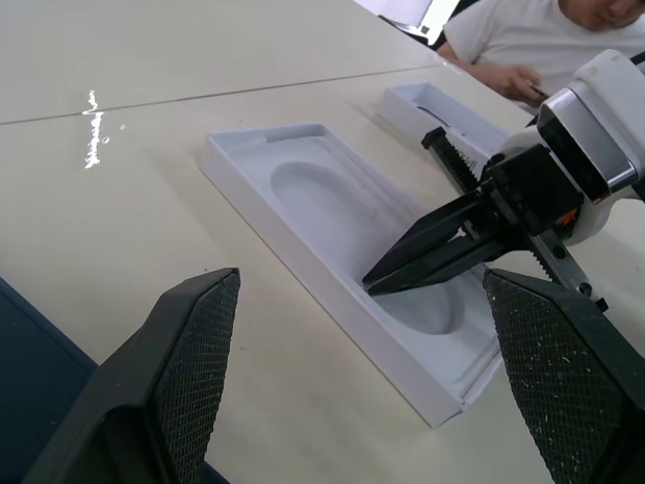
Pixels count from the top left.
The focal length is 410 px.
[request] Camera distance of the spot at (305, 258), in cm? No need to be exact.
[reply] 21 cm
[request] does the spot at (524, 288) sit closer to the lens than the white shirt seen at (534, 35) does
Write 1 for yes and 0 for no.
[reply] 1
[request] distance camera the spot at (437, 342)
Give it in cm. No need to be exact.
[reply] 21 cm
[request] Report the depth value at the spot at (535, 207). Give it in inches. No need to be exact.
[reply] 7 in
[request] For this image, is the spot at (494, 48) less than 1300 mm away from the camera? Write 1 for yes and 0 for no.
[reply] 1
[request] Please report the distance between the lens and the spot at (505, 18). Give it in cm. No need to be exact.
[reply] 91 cm
